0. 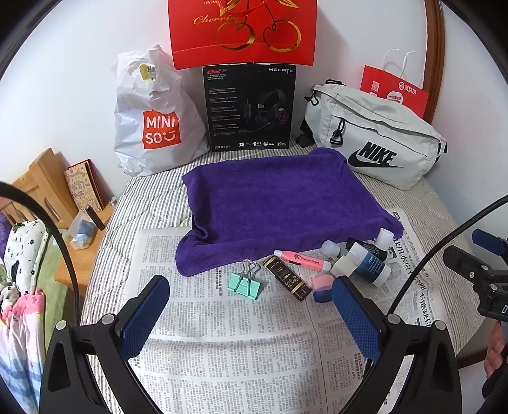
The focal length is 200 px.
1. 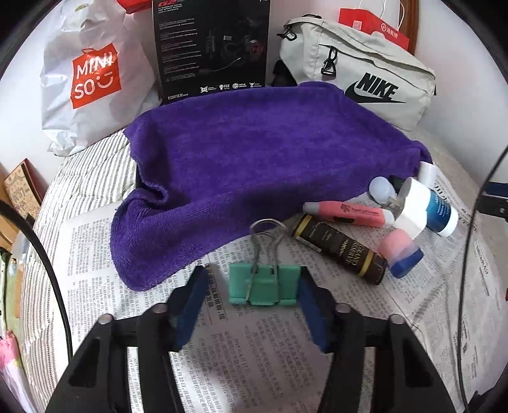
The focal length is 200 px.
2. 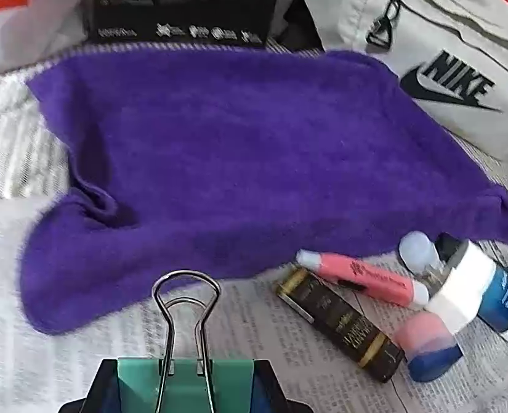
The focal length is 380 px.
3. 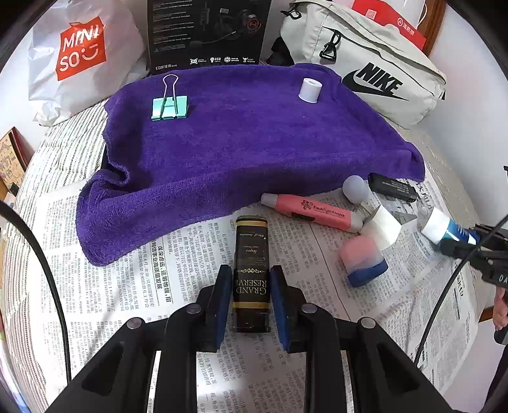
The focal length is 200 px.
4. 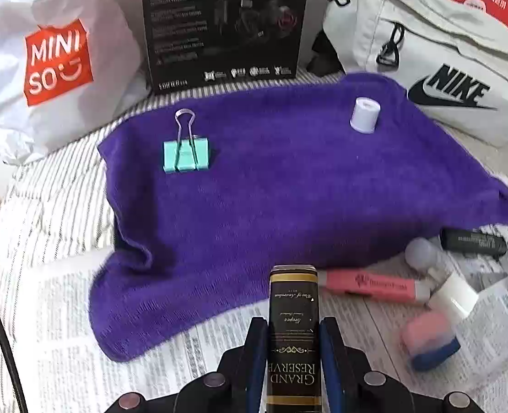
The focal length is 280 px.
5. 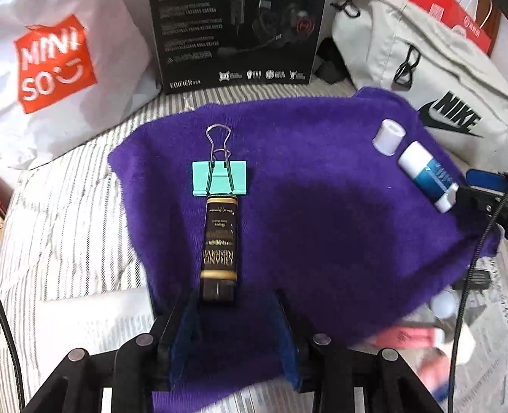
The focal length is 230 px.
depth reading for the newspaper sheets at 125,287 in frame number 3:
106 mm
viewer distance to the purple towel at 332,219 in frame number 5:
178 mm
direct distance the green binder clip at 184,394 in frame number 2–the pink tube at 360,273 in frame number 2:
139 mm
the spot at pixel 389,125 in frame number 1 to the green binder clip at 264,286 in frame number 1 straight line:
293 mm
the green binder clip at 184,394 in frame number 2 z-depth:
98 mm
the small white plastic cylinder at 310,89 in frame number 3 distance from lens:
241 mm
